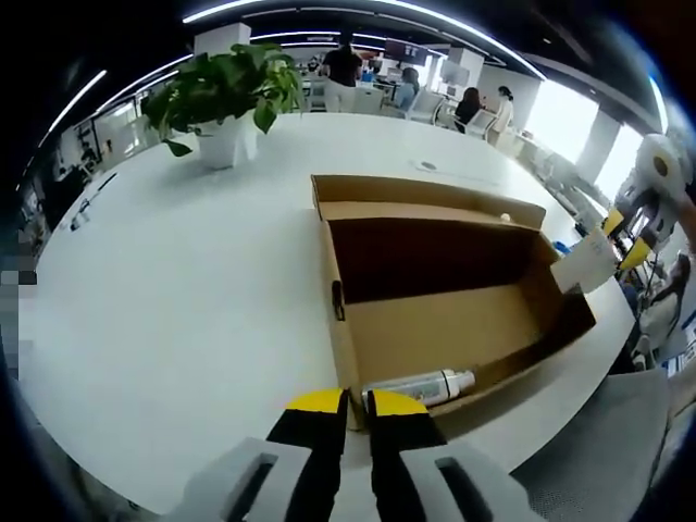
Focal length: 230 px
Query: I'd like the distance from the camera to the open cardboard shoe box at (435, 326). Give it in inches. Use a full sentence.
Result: From where the picture was taken, the open cardboard shoe box at (435, 326) is about 9.2 inches away.
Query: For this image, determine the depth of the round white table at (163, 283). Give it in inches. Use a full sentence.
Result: In camera coordinates, the round white table at (163, 283) has a depth of 8.7 inches.
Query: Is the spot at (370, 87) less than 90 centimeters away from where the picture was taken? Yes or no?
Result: no
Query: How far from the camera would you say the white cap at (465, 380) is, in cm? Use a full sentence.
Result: From the viewpoint of this photo, the white cap at (465, 380) is 17.8 centimeters away.
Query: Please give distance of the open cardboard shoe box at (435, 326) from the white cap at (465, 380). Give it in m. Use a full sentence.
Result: A string stretched from the open cardboard shoe box at (435, 326) to the white cap at (465, 380) would measure 0.071 meters.
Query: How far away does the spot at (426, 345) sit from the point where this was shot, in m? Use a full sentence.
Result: The camera is separated from the spot at (426, 345) by 0.221 meters.
